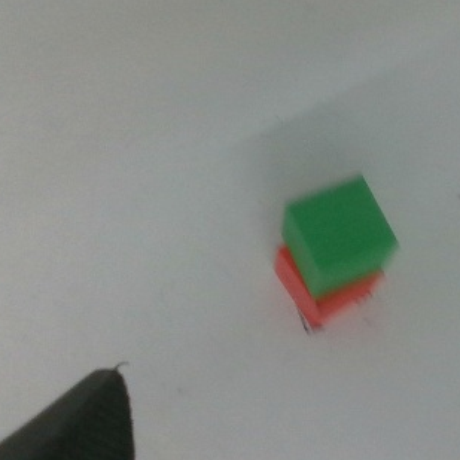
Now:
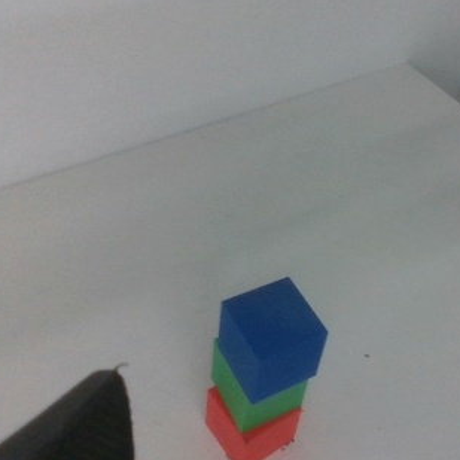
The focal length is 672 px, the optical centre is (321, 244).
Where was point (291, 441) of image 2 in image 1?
[367, 294]
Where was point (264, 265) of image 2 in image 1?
[341, 83]
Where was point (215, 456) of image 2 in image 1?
[285, 306]
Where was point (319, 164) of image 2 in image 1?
out of view
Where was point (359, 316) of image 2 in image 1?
[450, 150]
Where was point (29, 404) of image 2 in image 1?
[87, 240]
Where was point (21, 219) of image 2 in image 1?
[61, 17]
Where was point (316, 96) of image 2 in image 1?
out of view
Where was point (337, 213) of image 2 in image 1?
[431, 15]
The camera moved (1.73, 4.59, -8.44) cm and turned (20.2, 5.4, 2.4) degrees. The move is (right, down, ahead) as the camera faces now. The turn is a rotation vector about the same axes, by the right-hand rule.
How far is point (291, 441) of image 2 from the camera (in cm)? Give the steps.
Same point in image 1: (367, 294)
Lens distortion: small
With the camera's turn undone = (367, 294) rotated by (-20.2, -5.4, -2.4) degrees = (312, 548)
Disparity in y = 548 − 441 = 107 px
Pixels from centre = 548 − 244 = 304 px
Depth = (focal length × move down − pixels from centre × move ahead) / disparity = (672 × 4.59 − 304 × (-8.44)) / 107 = (3084.48 − (-2565.76)) / 107 = 5650.24 / 107 = 52.8 cm
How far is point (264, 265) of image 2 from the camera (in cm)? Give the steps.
Same point in image 1: (341, 83)
Lens distortion: small
With the camera's turn undone = (341, 83) rotated by (-20.2, -5.4, -2.4) degrees = (276, 324)
Disparity in y = 324 − 265 = 59 px
Pixels from centre = 324 − 244 = 80 px
Depth = (focal length × move down − pixels from centre × move ahead) / disparity = (672 × 4.59 − 80 × (-8.44)) / 59 = (3084.48 − (-675.2)) / 59 = 3759.68 / 59 = 63.7 cm
